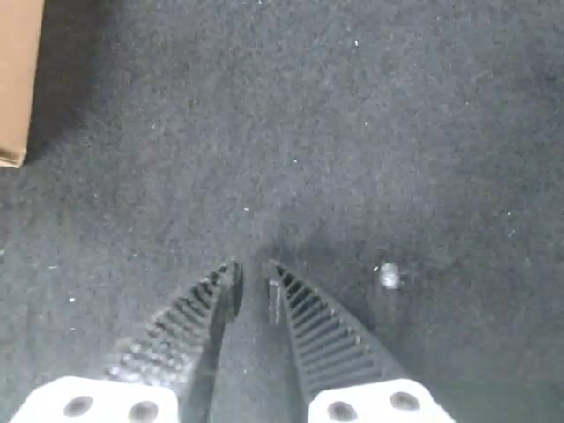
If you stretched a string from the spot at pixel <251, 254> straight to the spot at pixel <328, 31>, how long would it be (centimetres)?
8.7cm

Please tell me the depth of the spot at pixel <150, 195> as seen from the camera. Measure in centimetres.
14.9cm

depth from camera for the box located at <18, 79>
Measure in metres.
0.145m

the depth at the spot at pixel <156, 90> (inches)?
6.0in

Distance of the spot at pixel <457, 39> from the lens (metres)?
0.145m

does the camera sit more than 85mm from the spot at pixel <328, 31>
yes

